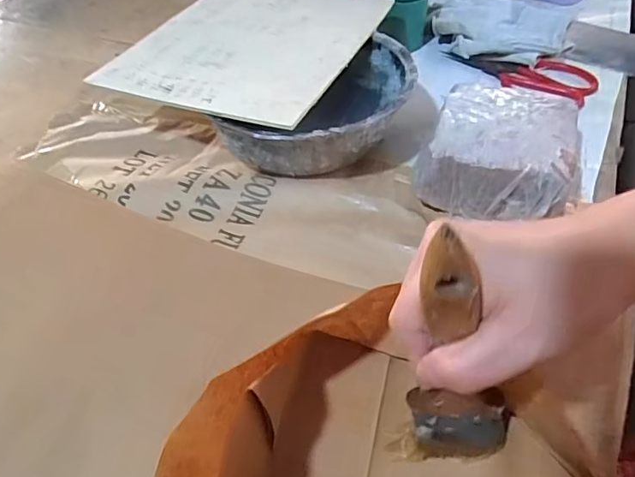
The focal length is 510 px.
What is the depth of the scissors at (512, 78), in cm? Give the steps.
Opposite edges: (445, 51), (595, 93)
Real span parallel to the image plane: about 18.4 cm
Span in pixels = sqrt((595 - 445)^2 + (93 - 51)^2) = 156 px
Distance from the camera = focal length * real span / span in pixels = 510 * 18.4 / 156 = 60.2 cm
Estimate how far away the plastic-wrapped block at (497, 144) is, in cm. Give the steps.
Opposite edges: (417, 159), (581, 158)
Real span parallel to the image plane: about 14.8 cm
Span in pixels = sqrt((581 - 417)^2 + (159 - 158)^2) = 164 px
Distance from the camera = focal length * real span / span in pixels = 510 * 14.8 / 164 = 46.0 cm
